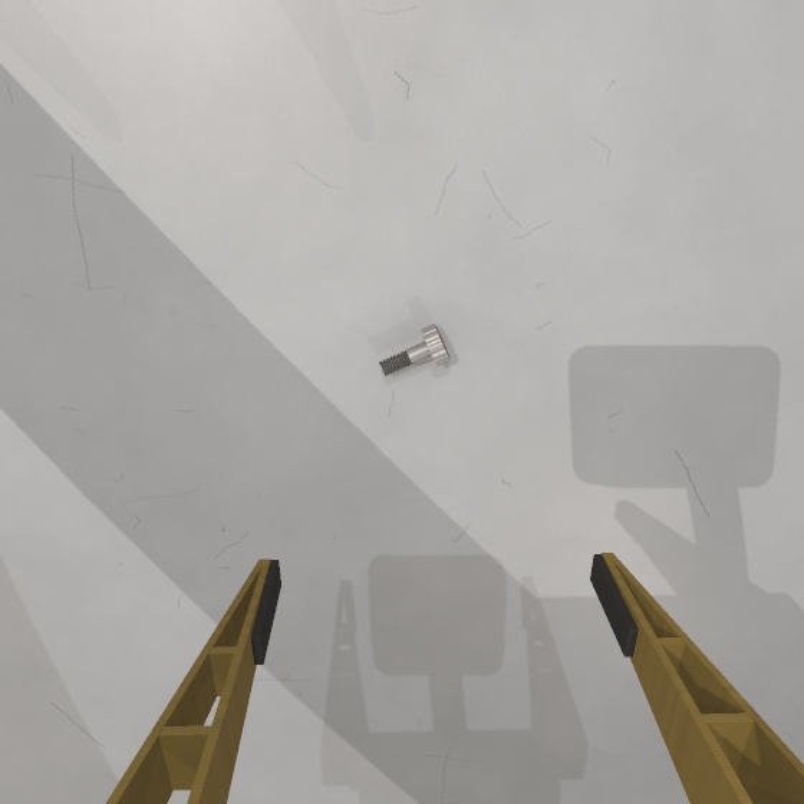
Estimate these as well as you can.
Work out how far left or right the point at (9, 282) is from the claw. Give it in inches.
Left 5.6 in

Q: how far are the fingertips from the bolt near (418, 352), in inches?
About 3.8 in

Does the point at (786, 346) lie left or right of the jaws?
Right

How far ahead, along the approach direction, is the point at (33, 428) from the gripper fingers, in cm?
About 10.3 cm

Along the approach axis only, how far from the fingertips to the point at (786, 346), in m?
About 0.104 m

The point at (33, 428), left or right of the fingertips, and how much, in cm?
Left 14.6 cm

